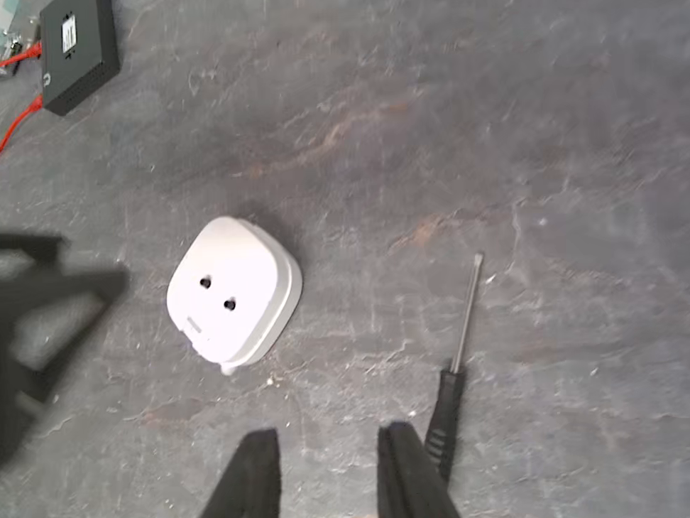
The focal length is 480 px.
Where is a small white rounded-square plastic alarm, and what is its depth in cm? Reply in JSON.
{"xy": [236, 276], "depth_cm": 35.4}
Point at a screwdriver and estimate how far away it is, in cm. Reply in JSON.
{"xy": [440, 440], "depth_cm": 29.3}
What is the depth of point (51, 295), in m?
0.184
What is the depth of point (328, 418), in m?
0.330
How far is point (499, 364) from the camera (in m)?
0.293
